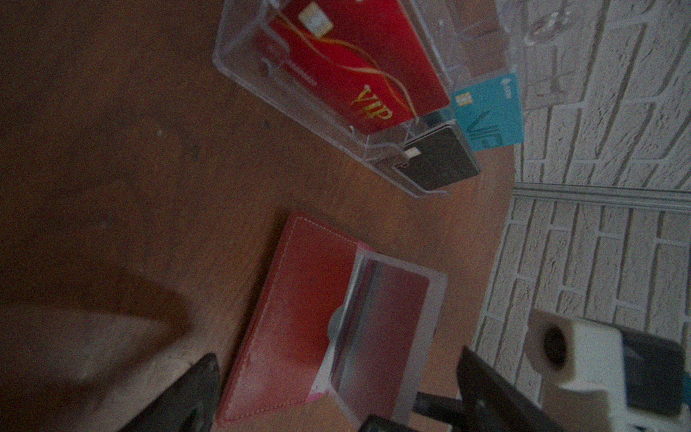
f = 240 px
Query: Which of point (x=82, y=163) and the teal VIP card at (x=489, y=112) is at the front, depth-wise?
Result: point (x=82, y=163)
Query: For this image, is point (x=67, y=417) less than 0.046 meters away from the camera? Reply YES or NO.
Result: NO.
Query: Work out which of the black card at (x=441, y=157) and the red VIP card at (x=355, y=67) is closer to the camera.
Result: red VIP card
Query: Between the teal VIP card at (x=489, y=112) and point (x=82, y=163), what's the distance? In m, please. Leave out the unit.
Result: 0.201
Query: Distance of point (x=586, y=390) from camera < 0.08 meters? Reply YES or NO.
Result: NO.
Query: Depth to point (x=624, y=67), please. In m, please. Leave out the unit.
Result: 0.393
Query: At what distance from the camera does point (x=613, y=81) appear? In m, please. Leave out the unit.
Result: 0.415
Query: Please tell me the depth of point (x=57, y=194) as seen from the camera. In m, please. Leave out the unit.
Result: 0.069
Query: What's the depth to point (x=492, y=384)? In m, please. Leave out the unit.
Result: 0.072
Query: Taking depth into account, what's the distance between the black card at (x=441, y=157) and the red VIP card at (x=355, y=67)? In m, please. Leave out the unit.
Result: 0.093
